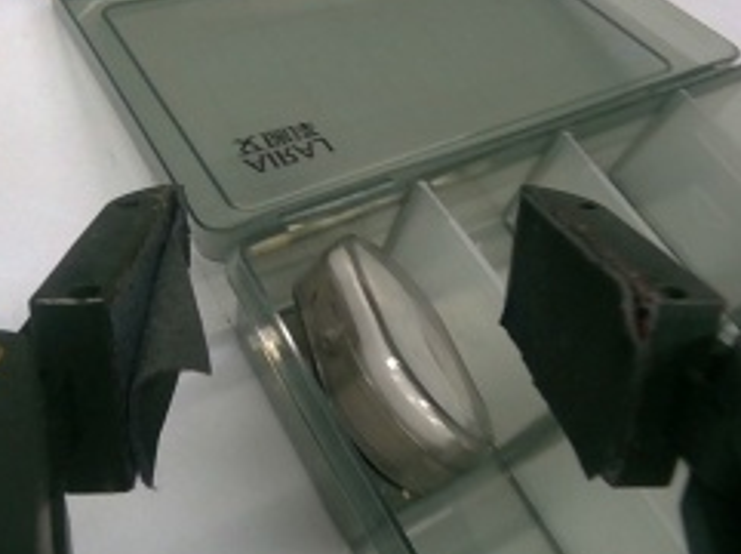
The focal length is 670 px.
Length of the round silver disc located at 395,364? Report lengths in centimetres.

~5.4 cm

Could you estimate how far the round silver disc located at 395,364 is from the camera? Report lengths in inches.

~5.2 in

